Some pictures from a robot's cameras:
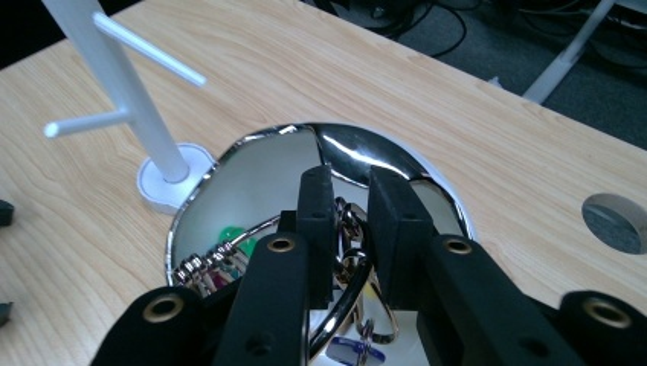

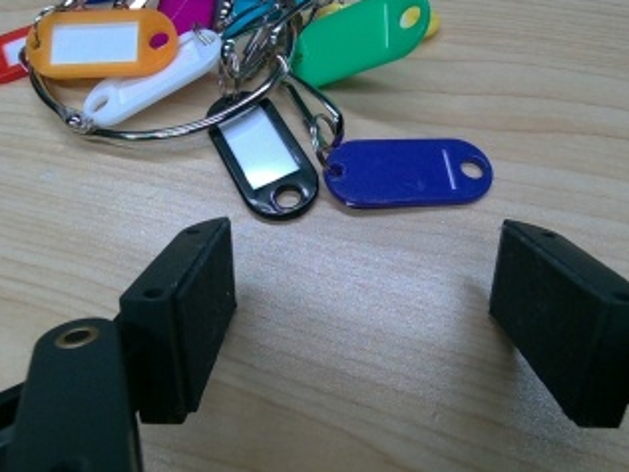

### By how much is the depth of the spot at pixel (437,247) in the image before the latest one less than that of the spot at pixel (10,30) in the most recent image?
88 mm

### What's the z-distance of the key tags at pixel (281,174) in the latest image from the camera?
123 mm

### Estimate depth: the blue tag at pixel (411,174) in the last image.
122 mm

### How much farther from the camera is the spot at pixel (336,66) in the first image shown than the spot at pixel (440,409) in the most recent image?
243 mm

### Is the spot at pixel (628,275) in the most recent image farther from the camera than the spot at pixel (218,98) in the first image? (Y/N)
N

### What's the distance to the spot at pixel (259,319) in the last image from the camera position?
107 mm

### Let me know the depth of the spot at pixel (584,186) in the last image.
123 mm

